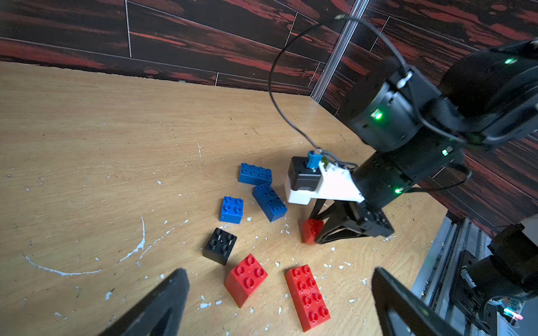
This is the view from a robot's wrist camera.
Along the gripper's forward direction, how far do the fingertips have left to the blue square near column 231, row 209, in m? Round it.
Looks like 0.16 meters.
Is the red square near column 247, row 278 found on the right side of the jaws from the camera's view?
No
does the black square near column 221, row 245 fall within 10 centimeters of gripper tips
No
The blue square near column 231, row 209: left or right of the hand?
My answer: left.
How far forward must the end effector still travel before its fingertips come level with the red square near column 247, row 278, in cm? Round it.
Around 7 centimeters to go.
